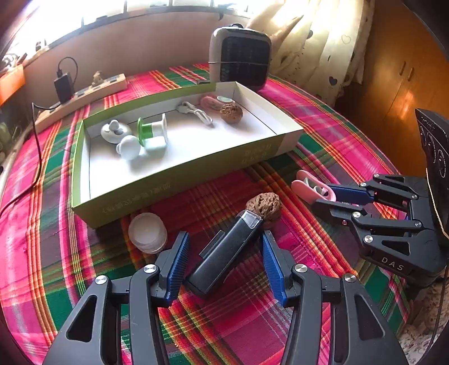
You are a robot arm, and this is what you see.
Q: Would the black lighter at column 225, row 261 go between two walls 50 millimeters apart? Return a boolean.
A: True
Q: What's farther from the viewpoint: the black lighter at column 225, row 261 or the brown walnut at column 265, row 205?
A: The brown walnut
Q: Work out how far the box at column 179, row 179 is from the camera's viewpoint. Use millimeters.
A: ~132 millimeters
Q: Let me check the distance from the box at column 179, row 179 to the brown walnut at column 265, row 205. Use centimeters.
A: ~6.8 centimeters
